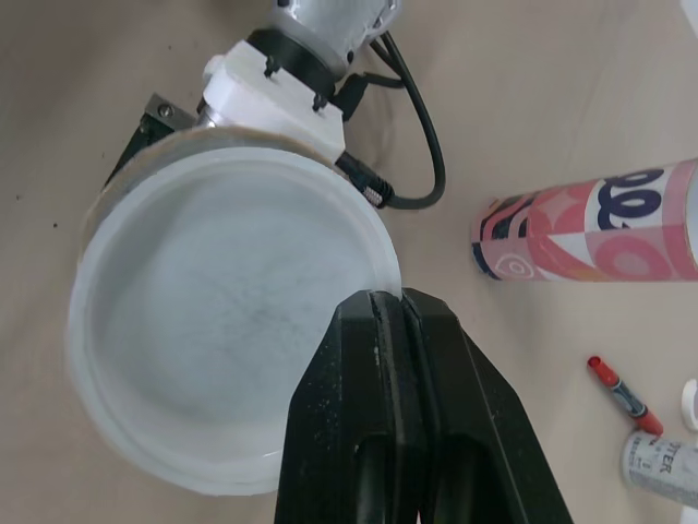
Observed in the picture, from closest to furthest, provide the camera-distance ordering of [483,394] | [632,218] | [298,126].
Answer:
[483,394]
[298,126]
[632,218]

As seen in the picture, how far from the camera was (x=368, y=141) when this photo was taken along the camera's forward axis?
0.913 ft

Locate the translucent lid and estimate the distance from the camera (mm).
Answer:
(218, 318), 104 mm

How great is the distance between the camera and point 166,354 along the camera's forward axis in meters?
0.10

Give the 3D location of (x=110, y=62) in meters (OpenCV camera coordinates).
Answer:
(-0.115, -0.096, 0.204)

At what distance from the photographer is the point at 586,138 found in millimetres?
415

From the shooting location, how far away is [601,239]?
0.795ft

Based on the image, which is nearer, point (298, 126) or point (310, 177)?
point (310, 177)

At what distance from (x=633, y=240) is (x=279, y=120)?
19.7 centimetres

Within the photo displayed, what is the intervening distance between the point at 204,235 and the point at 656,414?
56.0 cm

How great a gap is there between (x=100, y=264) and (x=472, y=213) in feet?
0.96

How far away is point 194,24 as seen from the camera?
0.22m

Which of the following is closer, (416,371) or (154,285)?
(416,371)

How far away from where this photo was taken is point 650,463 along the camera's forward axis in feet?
1.38

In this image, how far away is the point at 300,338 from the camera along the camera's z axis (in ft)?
0.36

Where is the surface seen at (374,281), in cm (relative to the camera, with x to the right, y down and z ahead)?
(0.6, 0.4, 10.3)

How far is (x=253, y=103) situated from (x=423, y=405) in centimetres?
12.4

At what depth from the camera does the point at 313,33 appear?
0.18 metres
